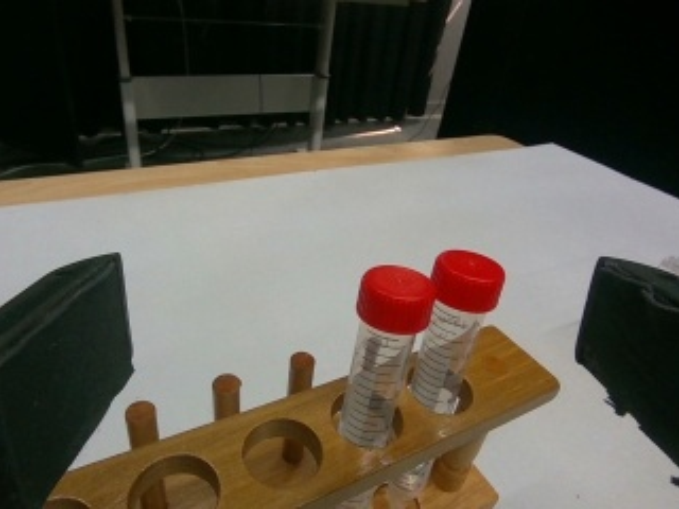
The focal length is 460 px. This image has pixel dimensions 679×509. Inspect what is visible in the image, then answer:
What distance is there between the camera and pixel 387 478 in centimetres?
13.7

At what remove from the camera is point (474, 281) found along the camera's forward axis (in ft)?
0.440

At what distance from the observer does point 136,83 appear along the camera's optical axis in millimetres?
1571

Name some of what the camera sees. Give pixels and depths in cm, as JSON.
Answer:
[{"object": "rack", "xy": [304, 425], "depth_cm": 14.0}]

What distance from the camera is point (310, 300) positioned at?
1.066ft

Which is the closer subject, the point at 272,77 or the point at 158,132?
the point at 272,77

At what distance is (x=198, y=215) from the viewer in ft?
1.306

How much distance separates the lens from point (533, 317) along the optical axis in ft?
1.131

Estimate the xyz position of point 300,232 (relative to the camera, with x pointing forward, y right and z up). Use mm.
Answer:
(399, -35, 19)

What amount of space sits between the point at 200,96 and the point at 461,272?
5.833 ft

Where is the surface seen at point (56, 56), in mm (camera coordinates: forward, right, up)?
(1338, -860, 603)

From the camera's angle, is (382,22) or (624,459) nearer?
(624,459)

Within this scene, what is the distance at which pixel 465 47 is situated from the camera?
1517 mm

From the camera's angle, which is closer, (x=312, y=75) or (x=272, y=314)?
(x=272, y=314)

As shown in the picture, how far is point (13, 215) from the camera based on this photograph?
36.0 cm

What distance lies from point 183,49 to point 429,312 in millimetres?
1995

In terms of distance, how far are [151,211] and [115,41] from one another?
1.343 m
